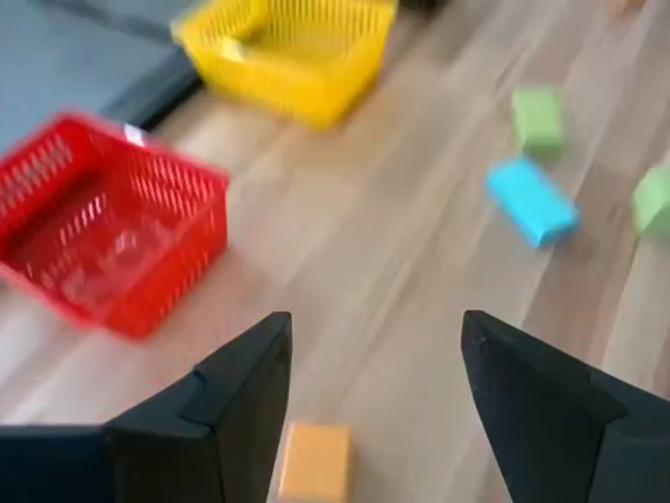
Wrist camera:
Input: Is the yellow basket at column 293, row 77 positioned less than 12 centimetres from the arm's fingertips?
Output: no
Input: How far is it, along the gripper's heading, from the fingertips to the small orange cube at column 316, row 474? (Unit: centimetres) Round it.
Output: 6
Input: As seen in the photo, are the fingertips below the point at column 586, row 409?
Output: no
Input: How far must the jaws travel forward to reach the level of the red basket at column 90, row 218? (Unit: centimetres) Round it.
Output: 22
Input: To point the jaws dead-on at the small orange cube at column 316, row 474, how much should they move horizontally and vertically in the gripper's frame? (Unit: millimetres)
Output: 22 to the left, then 102 down
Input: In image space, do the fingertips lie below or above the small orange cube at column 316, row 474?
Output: above
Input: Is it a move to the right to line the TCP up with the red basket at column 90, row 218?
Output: no
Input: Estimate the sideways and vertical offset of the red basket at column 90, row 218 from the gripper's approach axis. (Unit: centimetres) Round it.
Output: 19 to the left, then 3 down
